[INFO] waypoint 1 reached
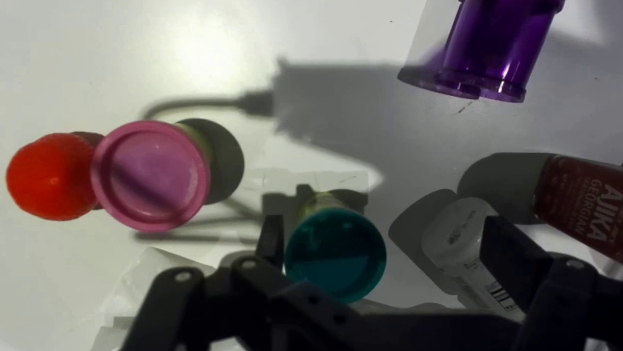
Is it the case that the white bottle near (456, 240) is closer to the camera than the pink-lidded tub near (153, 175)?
Nope
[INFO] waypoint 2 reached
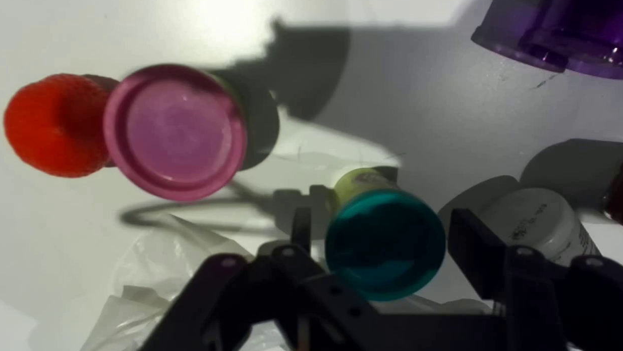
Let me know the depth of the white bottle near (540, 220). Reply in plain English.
From the lens, the white bottle near (540, 220) is about 6.7 inches away.
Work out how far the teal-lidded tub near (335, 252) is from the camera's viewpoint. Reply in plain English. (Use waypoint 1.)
The z-distance from the camera to the teal-lidded tub near (335, 252) is 7.2 inches.
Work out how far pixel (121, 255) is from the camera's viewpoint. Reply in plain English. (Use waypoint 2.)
Measured from the camera, pixel (121, 255) is 8.4 inches away.
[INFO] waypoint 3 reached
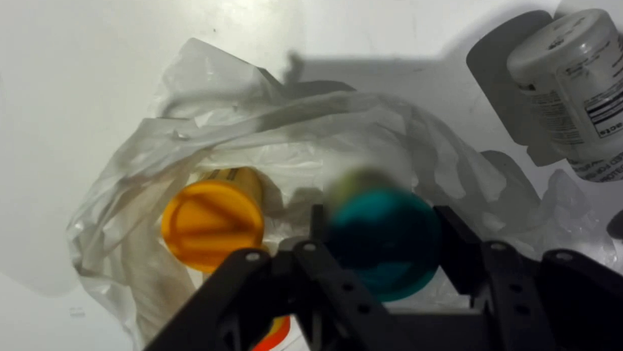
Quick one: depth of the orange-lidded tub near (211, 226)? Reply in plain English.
Seen from the camera, the orange-lidded tub near (211, 226) lies at a depth of 7.5 inches.
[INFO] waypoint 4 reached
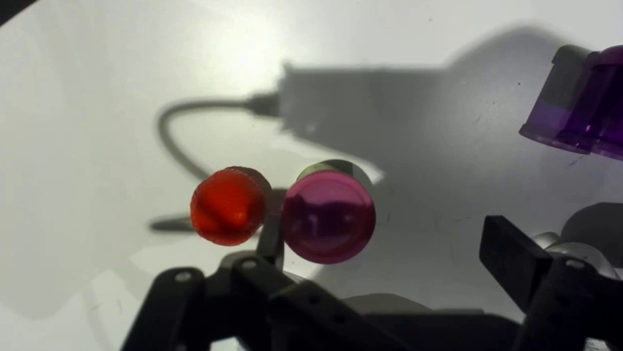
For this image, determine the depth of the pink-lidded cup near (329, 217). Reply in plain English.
From where the picture was taken, the pink-lidded cup near (329, 217) is about 7.6 inches away.
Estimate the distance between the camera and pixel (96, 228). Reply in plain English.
The camera is separated from pixel (96, 228) by 9.8 inches.
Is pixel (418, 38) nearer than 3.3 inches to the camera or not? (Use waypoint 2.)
Nope
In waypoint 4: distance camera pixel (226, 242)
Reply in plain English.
Along the camera's viewing axis, pixel (226, 242) is 8.5 inches out.
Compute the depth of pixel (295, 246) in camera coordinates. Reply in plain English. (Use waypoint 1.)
The depth of pixel (295, 246) is 7.1 inches.
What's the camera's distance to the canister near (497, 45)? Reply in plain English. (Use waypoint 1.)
The depth at the canister near (497, 45) is 7.0 inches.
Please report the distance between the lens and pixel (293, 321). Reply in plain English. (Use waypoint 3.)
The distance from the camera to pixel (293, 321) comes out to 10.5 inches.
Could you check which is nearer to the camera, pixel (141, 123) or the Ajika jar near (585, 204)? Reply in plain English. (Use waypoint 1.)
Of pixel (141, 123) and the Ajika jar near (585, 204), the camera is closer to pixel (141, 123).
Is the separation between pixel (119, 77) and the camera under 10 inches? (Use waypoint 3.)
Yep
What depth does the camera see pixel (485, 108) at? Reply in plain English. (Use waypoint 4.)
Relative to the camera, pixel (485, 108) sits at a depth of 9.3 inches.
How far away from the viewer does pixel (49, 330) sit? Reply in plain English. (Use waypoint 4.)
Measured from the camera, pixel (49, 330) is 10.5 inches away.
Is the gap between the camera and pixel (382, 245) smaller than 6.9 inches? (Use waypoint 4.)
Nope
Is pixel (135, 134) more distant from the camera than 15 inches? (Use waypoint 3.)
Nope
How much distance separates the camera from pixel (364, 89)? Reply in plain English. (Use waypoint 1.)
Pixel (364, 89) has a depth from the camera of 8.5 inches.
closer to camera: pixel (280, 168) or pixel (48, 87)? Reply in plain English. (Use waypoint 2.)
Between pixel (280, 168) and pixel (48, 87), the one closer to the camera is pixel (48, 87).
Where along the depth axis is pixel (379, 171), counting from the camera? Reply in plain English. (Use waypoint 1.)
Relative to the camera, pixel (379, 171) sits at a depth of 9.0 inches.
